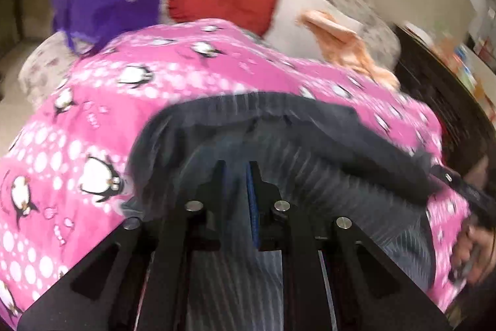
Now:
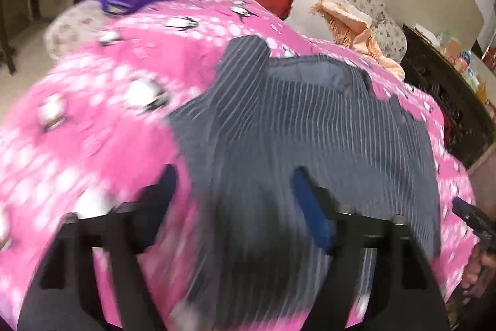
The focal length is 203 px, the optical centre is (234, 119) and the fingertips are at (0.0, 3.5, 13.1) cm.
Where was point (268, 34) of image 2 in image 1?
[236, 79]
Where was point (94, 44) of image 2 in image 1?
[50, 110]
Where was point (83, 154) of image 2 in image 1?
[54, 244]
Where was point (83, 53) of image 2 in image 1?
[40, 121]
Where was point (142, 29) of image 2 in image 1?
[95, 87]
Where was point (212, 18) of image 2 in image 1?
[170, 65]
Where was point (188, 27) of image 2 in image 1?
[141, 82]
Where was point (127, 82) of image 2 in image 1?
[82, 162]
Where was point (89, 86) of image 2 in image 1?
[48, 168]
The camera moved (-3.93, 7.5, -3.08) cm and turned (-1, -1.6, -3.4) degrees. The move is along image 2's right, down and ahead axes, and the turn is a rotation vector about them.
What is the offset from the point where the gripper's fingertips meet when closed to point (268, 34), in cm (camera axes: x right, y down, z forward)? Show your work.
Same point in image 1: (236, 79)
Lens distortion: too large to triangulate
Estimated depth ≈ 29.8 cm
Right of the camera ≈ 5.4 cm
Down from the camera ≈ -13.4 cm
Offset = (right, down, depth) − fingertips = (5.4, -13.4, 29.8) − (0.0, 3.5, 13.1) = (5.4, -16.9, 16.7) cm
If I closed now, would that point be between the fingertips? no
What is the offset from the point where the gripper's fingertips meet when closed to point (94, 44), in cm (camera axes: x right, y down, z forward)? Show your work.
Same point in image 1: (50, 110)
Lens distortion: too large to triangulate
Estimated depth ≈ 22.0 cm
Right of the camera ≈ -19.7 cm
Down from the camera ≈ -10.5 cm
Offset = (right, down, depth) − fingertips = (-19.7, -10.5, 22.0) − (0.0, 3.5, 13.1) = (-19.7, -14.0, 8.9) cm
If I closed now, would that point be between the fingertips? no
